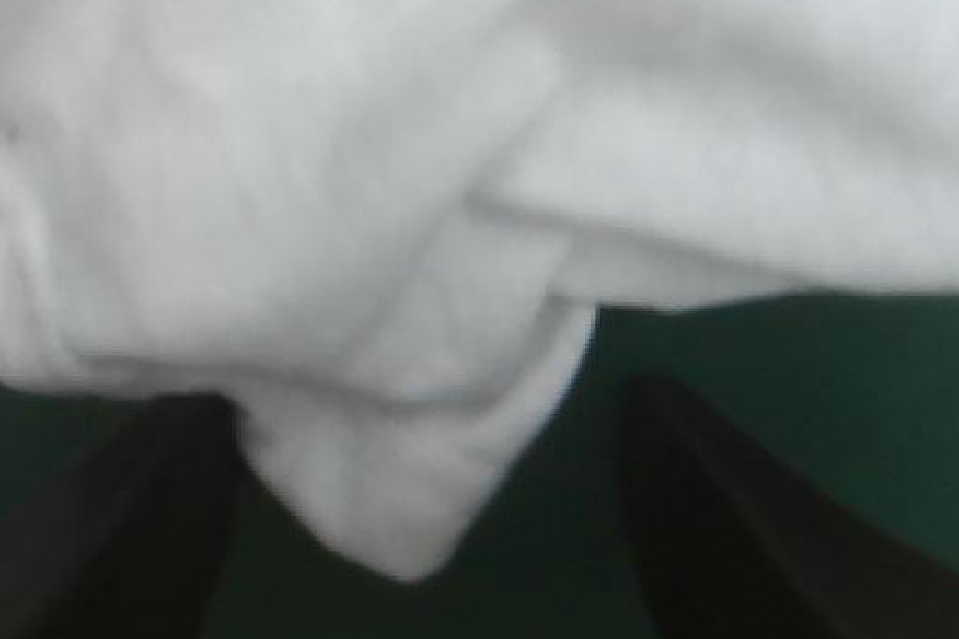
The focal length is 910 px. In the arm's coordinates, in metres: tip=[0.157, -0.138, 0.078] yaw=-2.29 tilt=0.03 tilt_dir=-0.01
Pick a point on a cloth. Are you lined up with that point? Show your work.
Cloth: at (295, 105)
Spot straight below the gripper: (440, 433)
Error right in the picture ≈ -0.014 m
Error up in the picture ≈ 0.048 m
Picture right, in the arm's axes = (cos(yaw), sin(yaw)) = (cos(-2.29), sin(-2.29)) = (-0.659, -0.752)
Picture up, in the arm's axes = (-sin(yaw), cos(yaw)) = (0.752, -0.659)
Move = error right × picture right + error up × picture up = -0.014 × (-0.659, -0.752) + 0.048 × (0.752, -0.659) = (0.045, -0.021) m
New position = tip + move = (0.157, -0.138) + (0.045, -0.021) = (0.202, -0.159) m
Distance to move = √(0.045² + (-0.021)²) = 0.050 m
Lined up (within 0.02 m)? 0.050 ≥ 0.02, so no
